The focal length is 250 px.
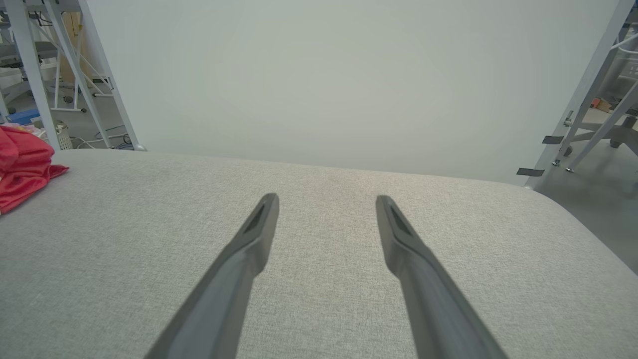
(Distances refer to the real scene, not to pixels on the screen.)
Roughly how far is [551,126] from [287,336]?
0.718 m

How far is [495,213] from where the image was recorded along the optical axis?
0.353 metres

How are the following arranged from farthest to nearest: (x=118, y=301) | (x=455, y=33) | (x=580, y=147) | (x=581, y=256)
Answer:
(x=580, y=147) > (x=455, y=33) > (x=581, y=256) > (x=118, y=301)

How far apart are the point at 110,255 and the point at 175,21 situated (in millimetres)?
562

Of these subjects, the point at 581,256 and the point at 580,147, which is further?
the point at 580,147

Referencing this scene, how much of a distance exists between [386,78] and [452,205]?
336 millimetres

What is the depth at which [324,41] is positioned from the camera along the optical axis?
53.8 cm

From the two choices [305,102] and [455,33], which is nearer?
[455,33]

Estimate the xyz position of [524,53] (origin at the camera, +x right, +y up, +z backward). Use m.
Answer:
(0.427, 0.258, -0.488)

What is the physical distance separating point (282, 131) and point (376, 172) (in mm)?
326

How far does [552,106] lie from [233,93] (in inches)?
30.08

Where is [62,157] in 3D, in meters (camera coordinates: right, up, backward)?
(-0.522, 0.042, -0.475)

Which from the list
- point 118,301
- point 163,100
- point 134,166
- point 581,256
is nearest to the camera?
point 118,301

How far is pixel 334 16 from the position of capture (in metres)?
0.510

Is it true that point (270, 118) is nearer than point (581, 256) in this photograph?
No

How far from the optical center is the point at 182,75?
2.093 feet

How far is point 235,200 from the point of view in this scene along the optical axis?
0.349 m

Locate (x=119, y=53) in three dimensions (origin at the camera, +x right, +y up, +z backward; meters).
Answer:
(-0.534, 0.335, -0.635)

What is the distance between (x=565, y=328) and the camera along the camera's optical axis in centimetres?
21.2

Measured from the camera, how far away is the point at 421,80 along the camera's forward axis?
54.8 centimetres

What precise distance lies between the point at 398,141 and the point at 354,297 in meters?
0.487

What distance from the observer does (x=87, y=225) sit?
0.977 feet

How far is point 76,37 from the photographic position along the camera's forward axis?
196.1cm
